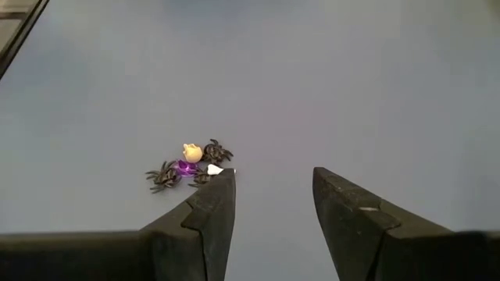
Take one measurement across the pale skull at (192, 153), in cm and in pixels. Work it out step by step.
Physical size ≈ 1.9 cm
Edges: (183, 153), (203, 153)
Size in pixels = 203 - 183 = 20 px
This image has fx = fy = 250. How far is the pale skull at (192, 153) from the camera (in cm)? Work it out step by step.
Distance from the camera = focal length · physical size / size in pixels = 250 · 1.9 / 20 = 23.8 cm
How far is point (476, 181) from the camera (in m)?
0.214
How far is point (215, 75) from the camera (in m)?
0.287
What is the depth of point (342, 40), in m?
0.296
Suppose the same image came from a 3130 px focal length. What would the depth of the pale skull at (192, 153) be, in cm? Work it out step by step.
Distance from the camera = focal length · physical size / size in pixels = 3130 · 1.9 / 20 = 297.4 cm
